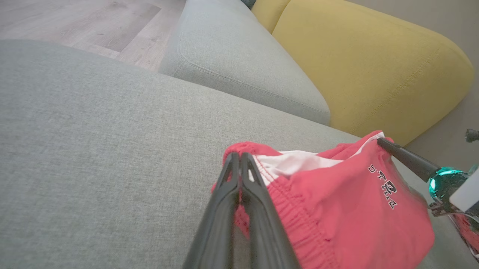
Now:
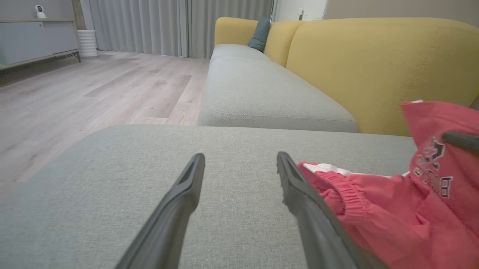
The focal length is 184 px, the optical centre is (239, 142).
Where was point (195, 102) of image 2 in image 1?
[160, 42]
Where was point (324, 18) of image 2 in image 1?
out of view
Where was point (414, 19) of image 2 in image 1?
[420, 27]
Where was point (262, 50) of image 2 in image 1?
[250, 7]
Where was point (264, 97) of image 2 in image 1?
[248, 61]
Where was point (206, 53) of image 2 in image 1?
out of view
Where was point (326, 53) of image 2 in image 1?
[320, 33]
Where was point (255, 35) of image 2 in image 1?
out of view
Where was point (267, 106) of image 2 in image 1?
[251, 72]
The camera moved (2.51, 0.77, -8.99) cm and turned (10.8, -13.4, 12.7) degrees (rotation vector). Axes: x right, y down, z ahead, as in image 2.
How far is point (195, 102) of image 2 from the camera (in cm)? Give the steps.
Same point in image 1: (160, 42)
Lens distortion: small
Corrected for the turn = (160, 42) rotated by (-10.8, 13.4, -12.7) degrees = (197, 101)
Disparity in x = 197 - 195 = 2 px, too small to triangulate
Estimated depth ≈ 152.5 cm
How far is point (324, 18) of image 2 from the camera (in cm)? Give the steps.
Same point in image 1: out of view, so can't triangulate
Estimated depth ≈ 155.1 cm
